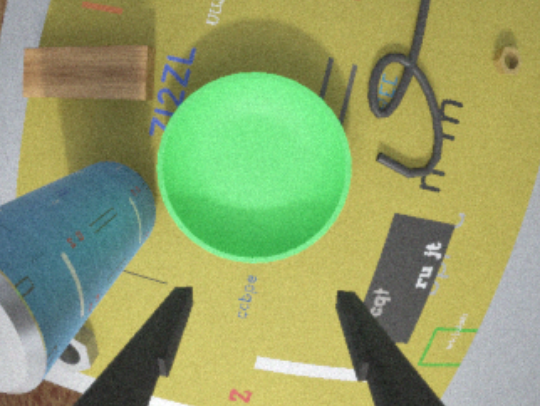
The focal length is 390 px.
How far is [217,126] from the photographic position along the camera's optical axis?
0.641 feet

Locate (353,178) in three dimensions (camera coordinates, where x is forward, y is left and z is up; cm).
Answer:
(21.0, -4.6, 1.3)

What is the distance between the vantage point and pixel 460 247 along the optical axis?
0.225 m

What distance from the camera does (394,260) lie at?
0.225 metres

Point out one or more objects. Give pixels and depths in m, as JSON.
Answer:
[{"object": "bowl", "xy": [254, 166], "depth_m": 0.202}, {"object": "block", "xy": [89, 72], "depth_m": 0.175}, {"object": "nut", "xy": [86, 349], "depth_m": 0.221}, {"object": "can", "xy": [29, 274], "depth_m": 0.091}]

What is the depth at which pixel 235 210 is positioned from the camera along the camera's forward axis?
8.21 inches

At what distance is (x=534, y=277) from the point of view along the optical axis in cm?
23.7

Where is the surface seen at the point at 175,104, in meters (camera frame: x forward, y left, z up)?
(0.196, 0.051, 0.051)

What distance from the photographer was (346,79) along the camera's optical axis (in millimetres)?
195

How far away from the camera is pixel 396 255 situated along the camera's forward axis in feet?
0.735

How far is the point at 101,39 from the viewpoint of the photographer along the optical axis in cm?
18.5
